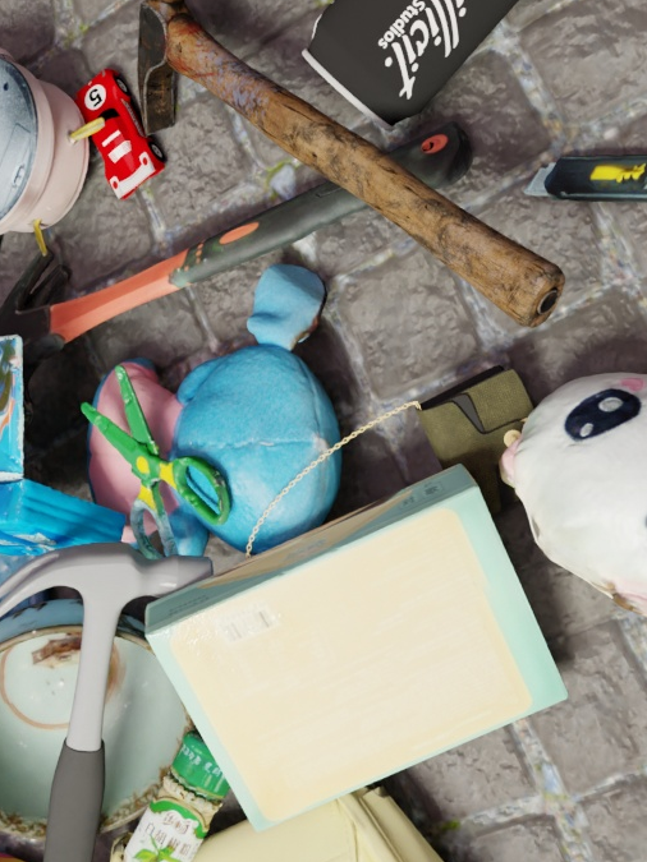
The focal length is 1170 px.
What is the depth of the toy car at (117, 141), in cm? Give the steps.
Edge pixels: (80, 89), (149, 178)
True size ≈ 7.7 cm
Apparent size = √((149 − 80)² + (178 − 89)²) = 113 px
Distance = focal length × true size ÷ apparent size = 1170 × 7.7 ÷ 113 = 79.7 cm
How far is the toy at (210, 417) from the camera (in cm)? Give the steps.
Edge pixels: (267, 268), (265, 549)
True size ≈ 17.6 cm
Apparent size = √((267 − 265)² + (549 − 268)²) = 281 px
Distance = focal length × true size ÷ apparent size = 1170 × 17.6 ÷ 281 = 73.3 cm
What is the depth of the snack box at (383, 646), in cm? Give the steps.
Edge pixels: (194, 723), (519, 577)
True size ≈ 19.7 cm
Apparent size = √((519 − 194)² + (723 − 577)²) = 356 px
Distance = focal length × true size ÷ apparent size = 1170 × 19.7 ÷ 356 = 64.7 cm
